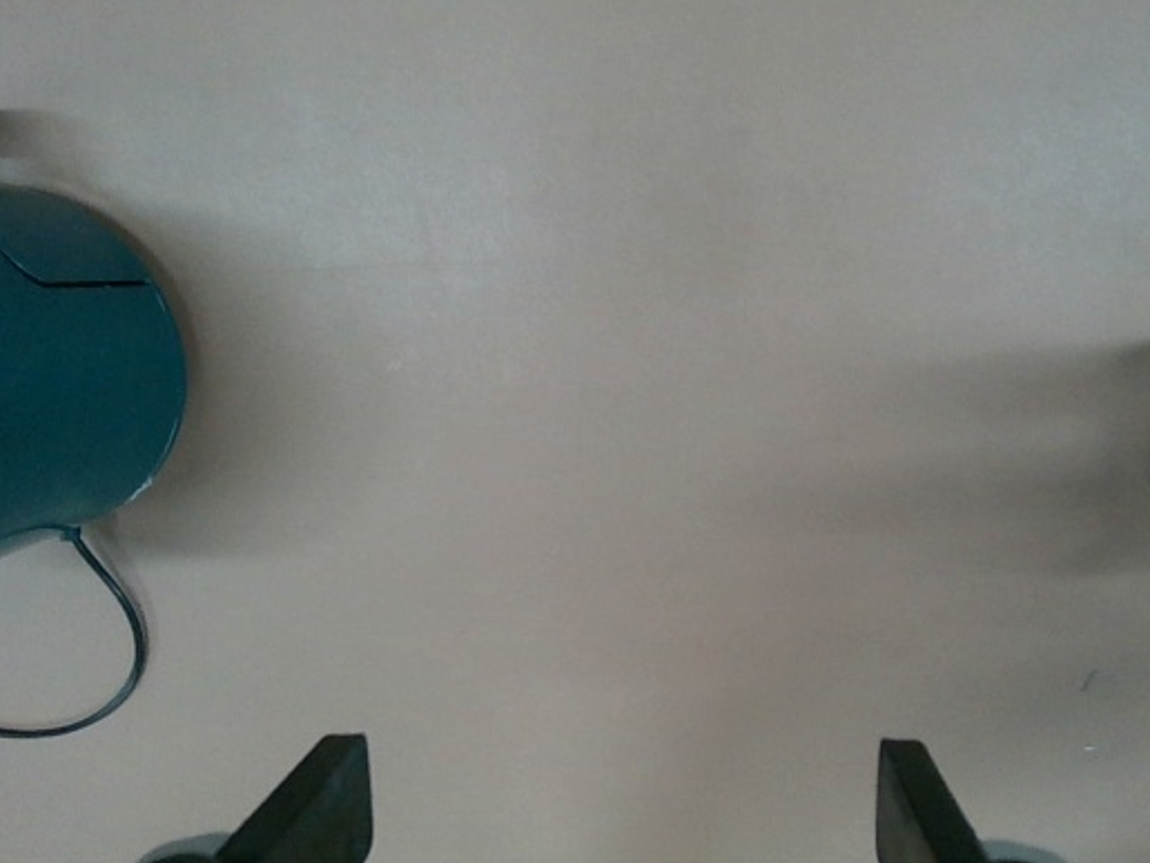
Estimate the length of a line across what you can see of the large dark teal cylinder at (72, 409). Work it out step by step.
Actual size ≈ 20.7 cm
Opposite edges: (72, 201), (72, 525)
Size in pixels = 525 - 201 = 324 px
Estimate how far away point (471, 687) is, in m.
0.65
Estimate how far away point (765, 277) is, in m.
0.59
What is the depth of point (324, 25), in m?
0.55
